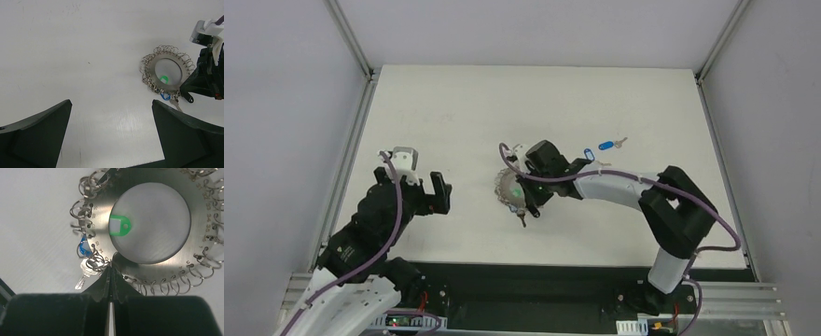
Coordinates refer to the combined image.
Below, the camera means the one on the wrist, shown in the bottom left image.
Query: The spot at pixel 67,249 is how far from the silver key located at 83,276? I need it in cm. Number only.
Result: 4.1
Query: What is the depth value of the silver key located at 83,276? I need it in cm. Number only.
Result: 18.4
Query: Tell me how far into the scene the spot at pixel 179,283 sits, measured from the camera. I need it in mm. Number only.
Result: 163
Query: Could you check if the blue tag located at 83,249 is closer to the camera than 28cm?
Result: Yes.
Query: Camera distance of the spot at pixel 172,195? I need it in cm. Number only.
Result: 13.9
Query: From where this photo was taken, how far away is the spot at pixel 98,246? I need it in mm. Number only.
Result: 163
